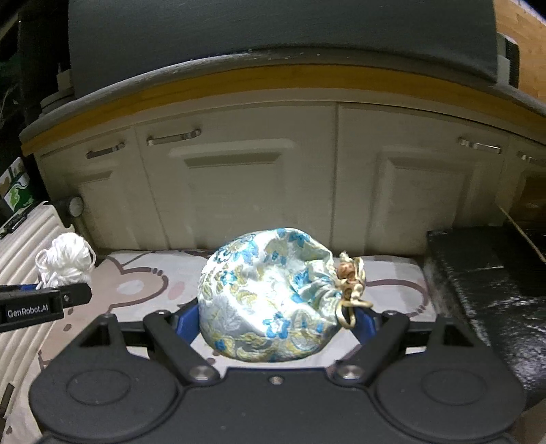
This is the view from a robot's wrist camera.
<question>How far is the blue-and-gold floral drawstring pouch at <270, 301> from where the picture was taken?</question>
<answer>0.112 m</answer>
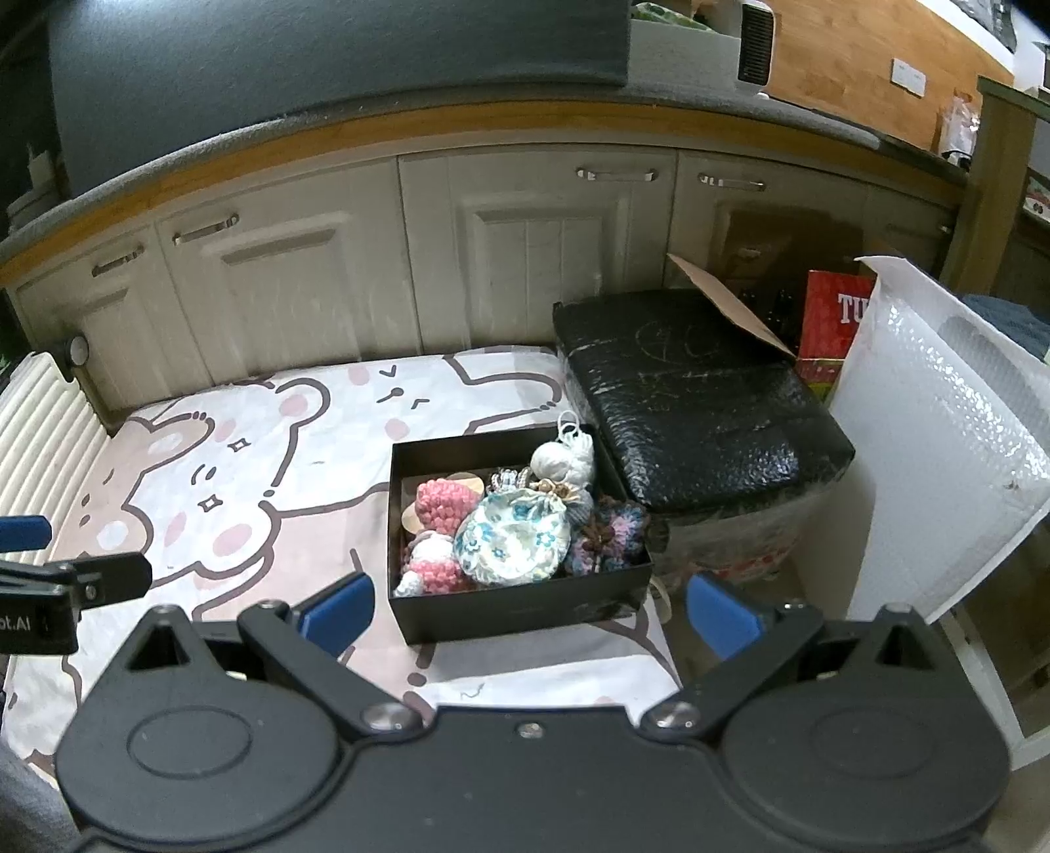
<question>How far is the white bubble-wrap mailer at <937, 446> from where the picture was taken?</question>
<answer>0.340 m</answer>
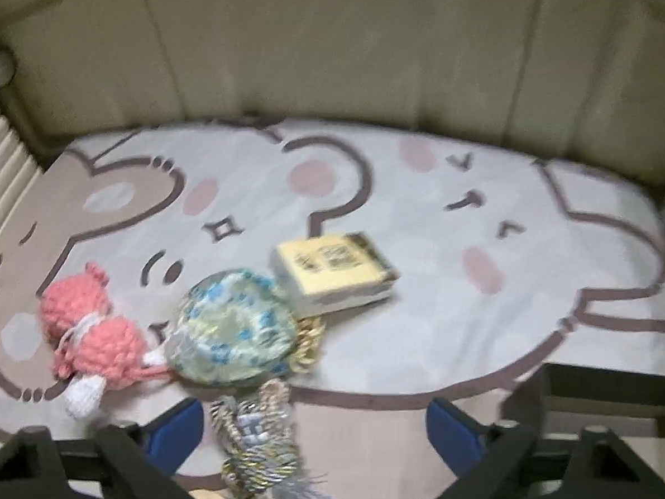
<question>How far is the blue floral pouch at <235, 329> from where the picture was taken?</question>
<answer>0.260 m</answer>
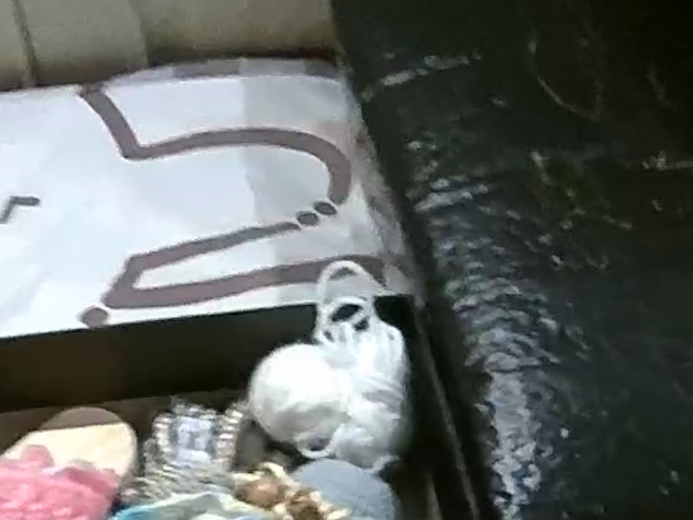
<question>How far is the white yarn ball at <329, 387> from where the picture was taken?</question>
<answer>0.331 m</answer>
